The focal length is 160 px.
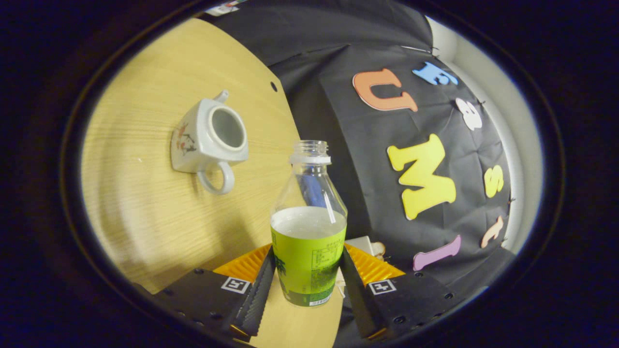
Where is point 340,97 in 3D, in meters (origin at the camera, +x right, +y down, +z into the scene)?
(0.143, -0.443, 0.652)

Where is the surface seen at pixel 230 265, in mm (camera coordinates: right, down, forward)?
(-58, 72, 84)

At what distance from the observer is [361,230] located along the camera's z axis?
1.998 feet

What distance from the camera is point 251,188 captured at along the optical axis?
251 mm

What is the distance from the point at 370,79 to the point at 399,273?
0.904 metres

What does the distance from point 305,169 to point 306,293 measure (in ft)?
0.420

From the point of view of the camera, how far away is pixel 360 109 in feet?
2.082

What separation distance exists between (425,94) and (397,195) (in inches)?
26.91

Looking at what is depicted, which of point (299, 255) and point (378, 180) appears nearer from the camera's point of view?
point (299, 255)

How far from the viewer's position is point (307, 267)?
0.098 m

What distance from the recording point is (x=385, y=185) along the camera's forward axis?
0.601 metres

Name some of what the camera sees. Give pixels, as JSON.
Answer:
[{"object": "clear plastic water bottle", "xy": [308, 227]}, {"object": "light wooden worktop", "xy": [145, 212]}]

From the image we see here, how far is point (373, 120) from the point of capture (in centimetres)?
62.3

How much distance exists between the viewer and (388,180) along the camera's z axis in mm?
599

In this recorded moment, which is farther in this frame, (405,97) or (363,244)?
(405,97)

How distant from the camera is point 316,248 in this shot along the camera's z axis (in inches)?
3.76

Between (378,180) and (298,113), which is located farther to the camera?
(298,113)

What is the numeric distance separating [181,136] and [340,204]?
0.153m
